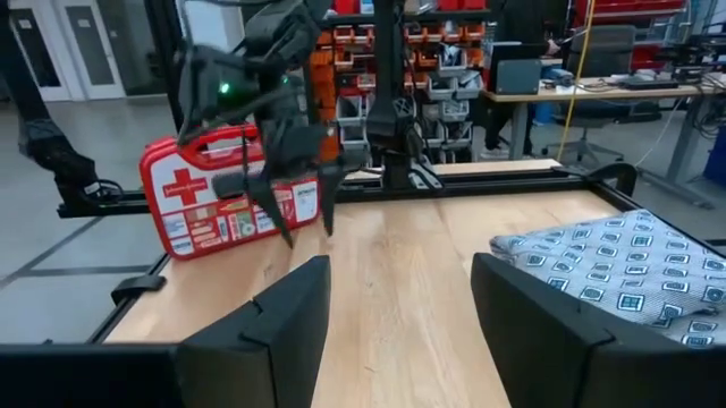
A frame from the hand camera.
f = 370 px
farther of the cloth at (614, 269) and the case at (180, 201): The case
camera distance the surface at (385, 39) minus the surface at (423, 287): 4.7 inches
the surface at (433, 319) depth value: 16.0 inches
the surface at (494, 193) range from camera: 27.6 inches
the surface at (49, 169) farther than the surface at (318, 246) by: 3.5 inches
depth to the surface at (659, 161): 120.7 inches
3D distance between the case at (180, 201) and the surface at (659, 161): 149.0 inches
